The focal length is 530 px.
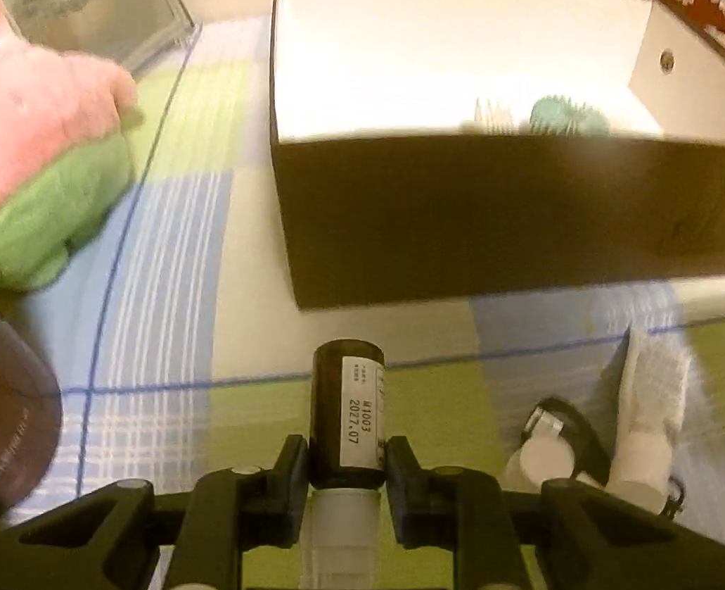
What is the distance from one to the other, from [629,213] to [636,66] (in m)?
0.287

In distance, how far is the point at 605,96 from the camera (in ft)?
1.457

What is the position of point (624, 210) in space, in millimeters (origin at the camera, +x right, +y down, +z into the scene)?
(137, -45, 249)

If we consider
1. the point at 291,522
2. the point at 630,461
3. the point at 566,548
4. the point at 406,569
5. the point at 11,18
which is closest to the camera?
the point at 566,548

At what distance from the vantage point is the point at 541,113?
366 millimetres

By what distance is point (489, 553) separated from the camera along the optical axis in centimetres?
7.0

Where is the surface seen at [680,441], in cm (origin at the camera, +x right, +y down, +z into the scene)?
(17.8, 7.9, 24.6)

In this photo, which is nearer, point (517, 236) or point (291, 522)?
point (291, 522)

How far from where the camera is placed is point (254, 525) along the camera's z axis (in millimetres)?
95

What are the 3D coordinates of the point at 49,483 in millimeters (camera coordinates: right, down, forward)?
(-164, 97, 227)

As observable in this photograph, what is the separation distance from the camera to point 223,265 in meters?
0.315

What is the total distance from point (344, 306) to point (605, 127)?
0.810 feet

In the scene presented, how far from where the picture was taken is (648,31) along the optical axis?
396mm

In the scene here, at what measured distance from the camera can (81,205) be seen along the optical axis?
0.283 metres

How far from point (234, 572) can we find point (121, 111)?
1.248 ft

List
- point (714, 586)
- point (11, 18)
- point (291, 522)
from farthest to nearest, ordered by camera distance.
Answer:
point (11, 18) > point (291, 522) > point (714, 586)

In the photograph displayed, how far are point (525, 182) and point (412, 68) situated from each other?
0.252 m

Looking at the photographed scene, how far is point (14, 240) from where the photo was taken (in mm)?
248

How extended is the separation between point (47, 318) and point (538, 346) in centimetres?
29.8

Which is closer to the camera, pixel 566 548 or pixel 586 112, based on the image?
pixel 566 548

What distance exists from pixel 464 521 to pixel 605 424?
0.209m

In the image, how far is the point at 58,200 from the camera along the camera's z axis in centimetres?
26.2

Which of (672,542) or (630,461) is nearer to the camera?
(672,542)
